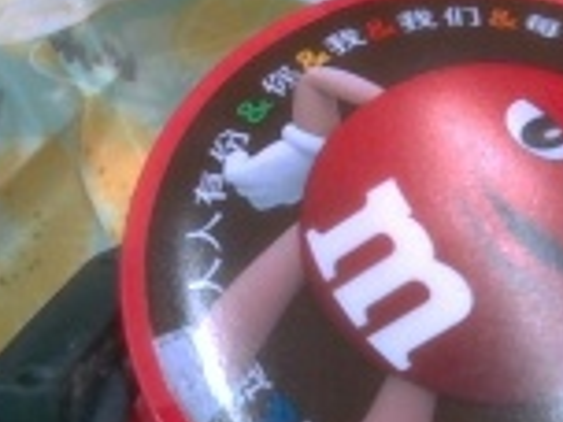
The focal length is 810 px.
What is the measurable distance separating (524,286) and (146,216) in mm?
36

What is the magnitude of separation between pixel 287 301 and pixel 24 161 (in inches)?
3.55

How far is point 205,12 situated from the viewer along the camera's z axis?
0.526 ft

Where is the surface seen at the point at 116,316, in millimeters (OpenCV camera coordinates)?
(-16, 10, 80)

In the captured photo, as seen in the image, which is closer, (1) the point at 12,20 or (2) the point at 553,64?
(2) the point at 553,64

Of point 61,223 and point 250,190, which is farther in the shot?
point 61,223

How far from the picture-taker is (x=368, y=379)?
2.69 inches

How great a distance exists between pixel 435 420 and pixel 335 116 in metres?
0.032

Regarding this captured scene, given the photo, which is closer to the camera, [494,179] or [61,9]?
[494,179]

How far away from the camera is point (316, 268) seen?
74mm

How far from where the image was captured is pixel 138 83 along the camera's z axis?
0.161 m

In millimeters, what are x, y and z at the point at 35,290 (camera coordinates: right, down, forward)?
(-44, 15, 152)

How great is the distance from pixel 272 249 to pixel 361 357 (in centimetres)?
1.3

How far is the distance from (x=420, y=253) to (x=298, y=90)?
2.2 centimetres

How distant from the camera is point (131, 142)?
159mm

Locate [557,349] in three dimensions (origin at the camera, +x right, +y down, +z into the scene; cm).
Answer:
(2.4, 1.2, 6.8)

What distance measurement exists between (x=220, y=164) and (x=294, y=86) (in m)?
0.012

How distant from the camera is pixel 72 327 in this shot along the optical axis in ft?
0.254

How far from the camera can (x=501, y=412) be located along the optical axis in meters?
0.066

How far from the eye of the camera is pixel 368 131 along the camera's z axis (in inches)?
3.19

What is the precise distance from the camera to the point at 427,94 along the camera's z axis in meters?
0.083
